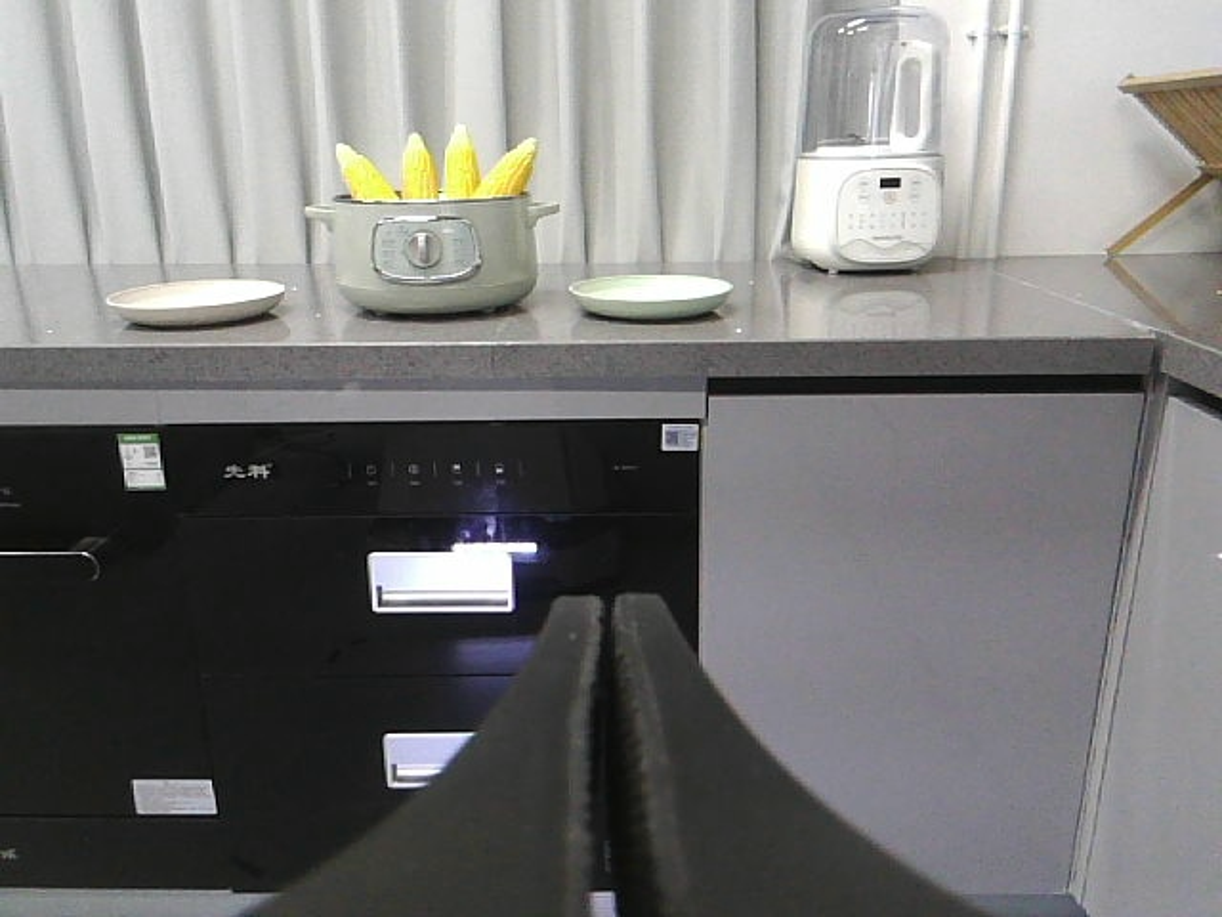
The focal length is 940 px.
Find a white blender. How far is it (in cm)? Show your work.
Position in the image: (871, 142)
Opposite edges: (798, 138), (939, 140)
Size in the image = sqrt((939 - 798)**2 + (140 - 138)**2) = 141 px
True size ~ 21.3 cm
Distance = focal length * true size / size in the image = 940 * 21.3 / 141 = 142.0 cm
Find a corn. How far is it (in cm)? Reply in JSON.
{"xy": [461, 172], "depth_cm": 122.0}
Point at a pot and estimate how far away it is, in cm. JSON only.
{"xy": [428, 256], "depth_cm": 105.6}
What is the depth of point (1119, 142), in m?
1.57
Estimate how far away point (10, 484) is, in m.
1.06
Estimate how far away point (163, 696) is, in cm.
113.7
